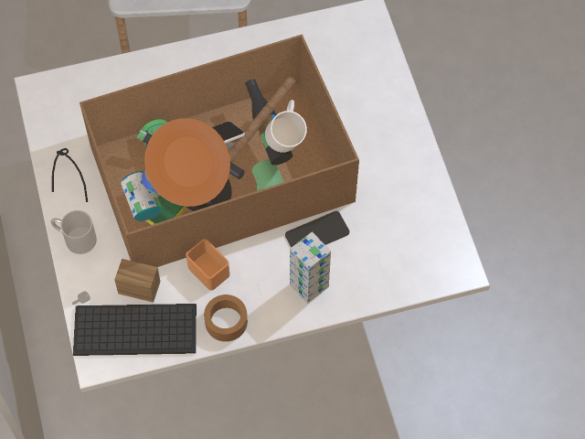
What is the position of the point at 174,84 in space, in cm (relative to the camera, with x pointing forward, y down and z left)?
(353.2, -34.7, 30.5)

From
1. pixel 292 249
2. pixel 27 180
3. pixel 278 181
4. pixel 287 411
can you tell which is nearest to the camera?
pixel 292 249

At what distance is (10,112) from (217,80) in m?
1.235

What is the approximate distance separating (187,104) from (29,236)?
3.225 ft

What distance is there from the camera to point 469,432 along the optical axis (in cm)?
407.0

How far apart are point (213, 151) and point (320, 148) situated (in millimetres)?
384

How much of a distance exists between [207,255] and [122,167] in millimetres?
346

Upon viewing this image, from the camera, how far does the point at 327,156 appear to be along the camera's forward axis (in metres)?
3.638

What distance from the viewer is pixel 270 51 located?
3.562m

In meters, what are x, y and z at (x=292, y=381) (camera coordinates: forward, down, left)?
(4.141, 0.489, -0.001)

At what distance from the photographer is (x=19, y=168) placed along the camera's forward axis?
176.26 inches

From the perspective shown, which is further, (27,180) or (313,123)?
(27,180)

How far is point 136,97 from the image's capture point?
352.1cm

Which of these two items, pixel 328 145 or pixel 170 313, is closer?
pixel 170 313

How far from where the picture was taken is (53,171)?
3612mm

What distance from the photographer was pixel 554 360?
4175 millimetres

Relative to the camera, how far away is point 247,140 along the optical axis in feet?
11.390
